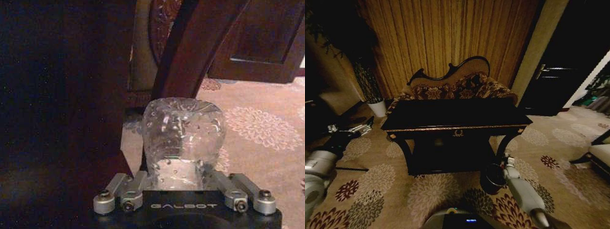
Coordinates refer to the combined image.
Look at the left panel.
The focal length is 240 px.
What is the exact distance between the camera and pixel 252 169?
39.44 inches

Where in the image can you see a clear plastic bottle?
(182,138)

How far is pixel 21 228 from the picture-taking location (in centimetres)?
63.2

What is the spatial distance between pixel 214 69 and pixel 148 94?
0.83 meters

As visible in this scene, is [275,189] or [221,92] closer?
[275,189]

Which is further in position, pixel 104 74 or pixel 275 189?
pixel 275 189

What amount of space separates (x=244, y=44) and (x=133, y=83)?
1.10 meters

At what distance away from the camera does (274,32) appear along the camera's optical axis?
1841 millimetres

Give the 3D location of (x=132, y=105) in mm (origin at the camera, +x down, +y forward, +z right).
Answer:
(-42, 1133, -89)

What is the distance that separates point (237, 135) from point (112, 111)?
0.70 metres

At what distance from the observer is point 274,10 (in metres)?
1.73

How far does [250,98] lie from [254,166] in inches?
29.22

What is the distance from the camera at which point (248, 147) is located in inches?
44.40

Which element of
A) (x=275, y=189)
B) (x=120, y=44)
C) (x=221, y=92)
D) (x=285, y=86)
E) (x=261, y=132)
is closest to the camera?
(x=120, y=44)

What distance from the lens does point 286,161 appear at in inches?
42.70

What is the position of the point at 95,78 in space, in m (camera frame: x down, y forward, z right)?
(-0.104, 0.699, -0.164)

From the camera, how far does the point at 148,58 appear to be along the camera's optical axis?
1.05 meters

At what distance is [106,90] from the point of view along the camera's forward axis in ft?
2.43
